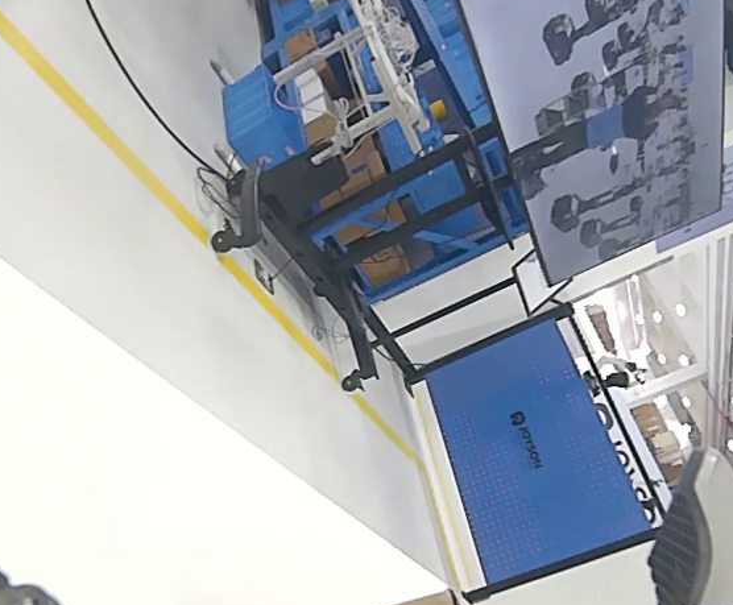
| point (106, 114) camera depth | 204 cm. |
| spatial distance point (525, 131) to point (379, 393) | 159 cm. |
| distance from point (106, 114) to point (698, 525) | 220 cm. |
